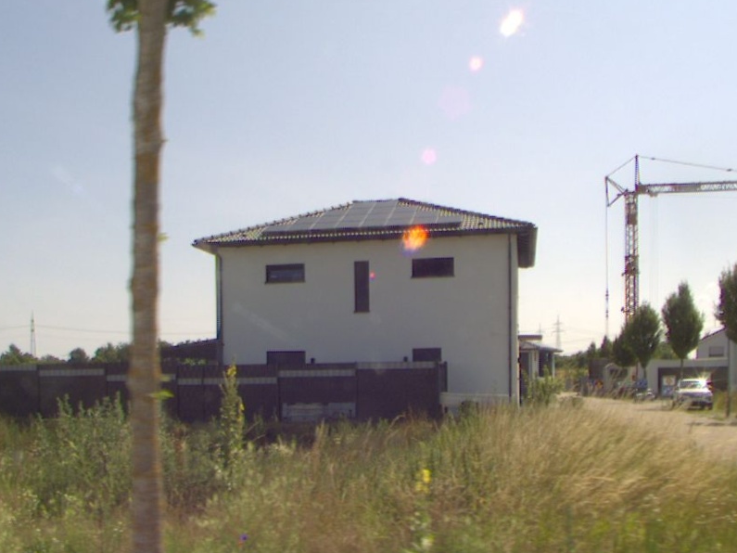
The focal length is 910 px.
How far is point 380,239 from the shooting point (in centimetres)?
3203

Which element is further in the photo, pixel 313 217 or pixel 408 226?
pixel 313 217

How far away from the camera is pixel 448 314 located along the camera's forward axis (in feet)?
104

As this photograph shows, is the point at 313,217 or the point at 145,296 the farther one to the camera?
the point at 313,217

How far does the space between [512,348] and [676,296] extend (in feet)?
73.7

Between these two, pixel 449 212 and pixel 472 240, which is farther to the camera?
pixel 449 212

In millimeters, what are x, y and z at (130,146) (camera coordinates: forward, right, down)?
(2615, -683, -354)

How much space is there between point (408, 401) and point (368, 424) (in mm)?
1398

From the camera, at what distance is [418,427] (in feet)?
83.7

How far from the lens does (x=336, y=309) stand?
106 ft

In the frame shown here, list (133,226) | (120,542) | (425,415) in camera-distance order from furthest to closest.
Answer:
1. (425,415)
2. (120,542)
3. (133,226)

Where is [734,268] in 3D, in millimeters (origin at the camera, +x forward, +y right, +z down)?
(34852, 13340, -177)

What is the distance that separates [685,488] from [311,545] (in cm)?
284

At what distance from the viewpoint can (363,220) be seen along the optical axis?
33.9 meters

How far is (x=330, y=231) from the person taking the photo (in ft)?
107

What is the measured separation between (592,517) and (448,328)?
25.0 m

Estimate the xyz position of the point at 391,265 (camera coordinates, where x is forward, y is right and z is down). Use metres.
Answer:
(32.16, 0.77, -0.33)

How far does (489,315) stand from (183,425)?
10926 millimetres

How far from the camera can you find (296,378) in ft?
94.0

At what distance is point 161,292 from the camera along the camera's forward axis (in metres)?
2.68

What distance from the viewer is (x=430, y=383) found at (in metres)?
28.0

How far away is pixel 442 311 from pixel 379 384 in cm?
461

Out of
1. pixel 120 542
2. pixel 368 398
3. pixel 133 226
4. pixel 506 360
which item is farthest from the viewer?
pixel 506 360
